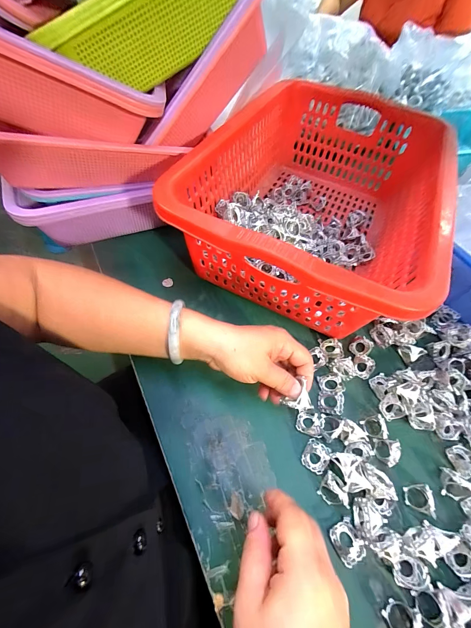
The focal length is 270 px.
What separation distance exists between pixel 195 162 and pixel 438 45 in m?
0.68

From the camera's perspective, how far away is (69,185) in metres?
0.35

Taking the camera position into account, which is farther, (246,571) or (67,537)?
(246,571)

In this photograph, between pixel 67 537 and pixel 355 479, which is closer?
pixel 67 537

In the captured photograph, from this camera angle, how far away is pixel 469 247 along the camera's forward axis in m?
0.43

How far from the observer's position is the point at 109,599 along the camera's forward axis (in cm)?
13.6

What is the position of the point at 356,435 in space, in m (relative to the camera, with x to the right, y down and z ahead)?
(0.131, 0.132, 0.292)

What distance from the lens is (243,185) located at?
0.48 meters

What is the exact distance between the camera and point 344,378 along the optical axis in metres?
0.34

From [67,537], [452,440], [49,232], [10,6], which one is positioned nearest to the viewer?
[67,537]

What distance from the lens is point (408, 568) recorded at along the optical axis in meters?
0.25

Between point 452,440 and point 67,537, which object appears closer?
point 67,537

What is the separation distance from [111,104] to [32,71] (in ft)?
0.22

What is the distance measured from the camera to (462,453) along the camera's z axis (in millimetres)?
304

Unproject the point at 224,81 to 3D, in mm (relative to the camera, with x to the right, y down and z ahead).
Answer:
(-15, -306, 353)

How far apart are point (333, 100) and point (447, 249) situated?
42.3 centimetres

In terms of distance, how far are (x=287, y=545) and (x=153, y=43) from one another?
1.418ft

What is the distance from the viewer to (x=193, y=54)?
314mm

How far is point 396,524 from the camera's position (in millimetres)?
268

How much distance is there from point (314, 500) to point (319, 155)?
608mm

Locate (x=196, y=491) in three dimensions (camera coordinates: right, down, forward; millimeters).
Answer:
(-40, 180, 270)

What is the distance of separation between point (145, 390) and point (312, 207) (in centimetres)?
45.7

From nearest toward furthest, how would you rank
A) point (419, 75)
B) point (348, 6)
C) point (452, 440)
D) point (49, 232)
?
point (452, 440)
point (49, 232)
point (419, 75)
point (348, 6)
